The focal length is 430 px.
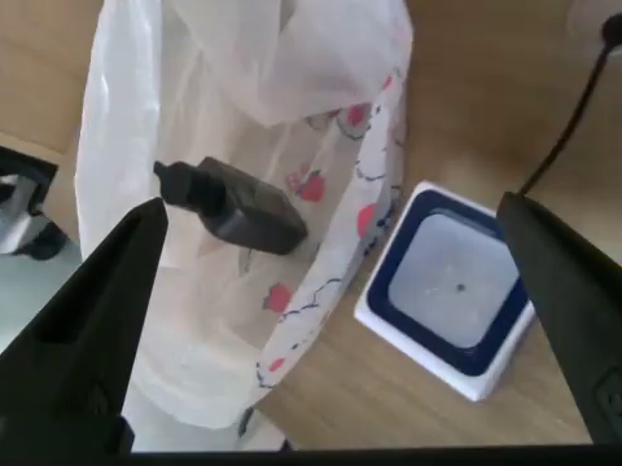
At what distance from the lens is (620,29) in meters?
0.30

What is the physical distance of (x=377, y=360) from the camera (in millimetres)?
335

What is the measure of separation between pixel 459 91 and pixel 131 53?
0.831 feet

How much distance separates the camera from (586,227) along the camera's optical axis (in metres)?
0.29

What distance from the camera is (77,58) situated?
59.2cm

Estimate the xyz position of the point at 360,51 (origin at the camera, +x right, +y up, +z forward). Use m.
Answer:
(0.039, 0.143, 0.333)

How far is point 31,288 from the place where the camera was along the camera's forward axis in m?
1.96

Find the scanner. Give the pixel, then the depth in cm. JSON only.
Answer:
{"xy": [452, 291], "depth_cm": 25.9}

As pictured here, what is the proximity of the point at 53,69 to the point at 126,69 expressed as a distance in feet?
1.39

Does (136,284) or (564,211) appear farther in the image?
(564,211)

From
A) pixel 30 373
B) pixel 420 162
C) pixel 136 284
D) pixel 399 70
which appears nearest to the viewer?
pixel 30 373

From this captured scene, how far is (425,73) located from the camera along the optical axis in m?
0.37

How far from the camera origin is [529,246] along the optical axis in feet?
0.36

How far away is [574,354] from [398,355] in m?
0.24

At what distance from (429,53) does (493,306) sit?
0.784ft

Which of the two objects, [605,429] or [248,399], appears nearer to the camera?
[605,429]

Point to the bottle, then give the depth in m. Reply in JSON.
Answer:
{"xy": [240, 206], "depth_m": 0.310}

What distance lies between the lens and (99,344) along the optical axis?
8.0 cm

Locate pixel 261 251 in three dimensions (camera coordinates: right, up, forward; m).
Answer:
(-0.042, -0.016, 0.361)

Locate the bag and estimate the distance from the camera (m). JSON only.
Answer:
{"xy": [143, 154], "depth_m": 0.276}
